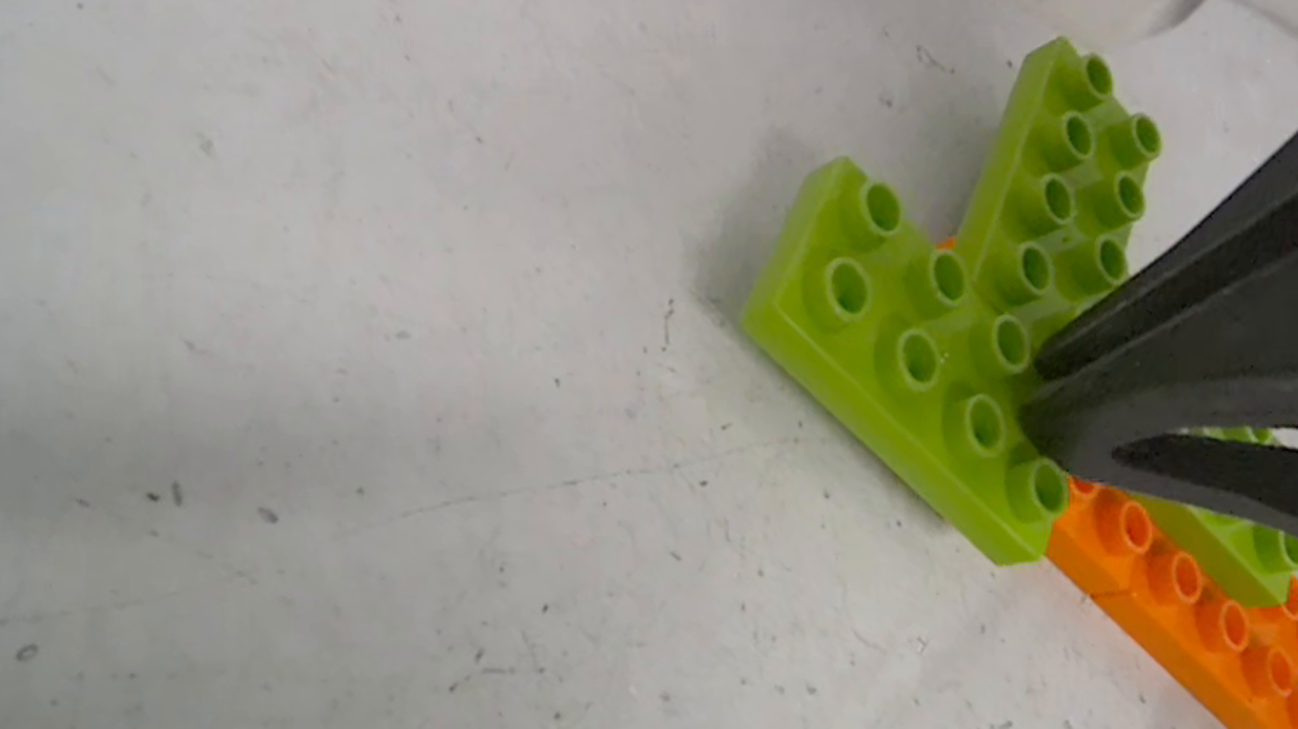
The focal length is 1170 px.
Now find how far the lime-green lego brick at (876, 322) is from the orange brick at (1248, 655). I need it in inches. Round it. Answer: Approximately 4in
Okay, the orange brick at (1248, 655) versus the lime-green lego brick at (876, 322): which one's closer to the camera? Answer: The lime-green lego brick
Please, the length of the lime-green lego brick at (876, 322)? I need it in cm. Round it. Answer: Approximately 6cm
